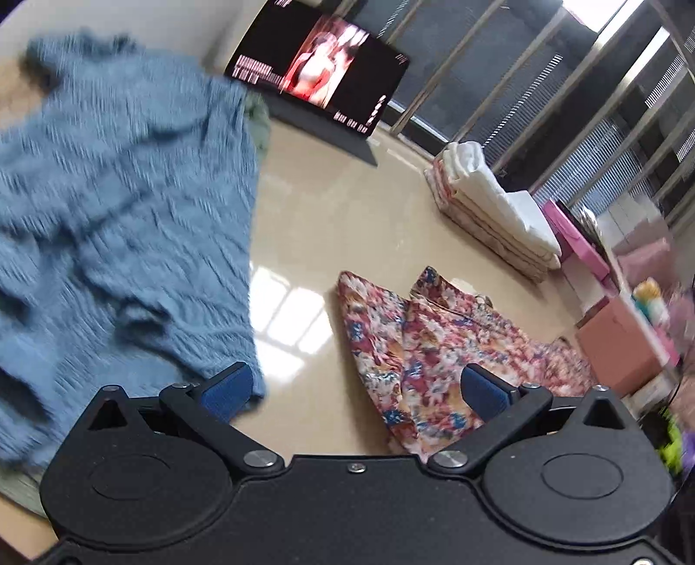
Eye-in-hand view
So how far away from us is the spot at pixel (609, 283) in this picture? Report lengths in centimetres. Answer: That's 60.0cm.
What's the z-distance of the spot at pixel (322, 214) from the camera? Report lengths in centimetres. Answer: I'd estimate 30.2cm.
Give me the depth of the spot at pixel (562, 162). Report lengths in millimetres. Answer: Approximately 693mm.
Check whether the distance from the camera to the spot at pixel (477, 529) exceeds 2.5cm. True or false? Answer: True
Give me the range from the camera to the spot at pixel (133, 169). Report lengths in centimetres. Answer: 16.3cm, roughly.
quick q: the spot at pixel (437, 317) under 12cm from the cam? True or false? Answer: False
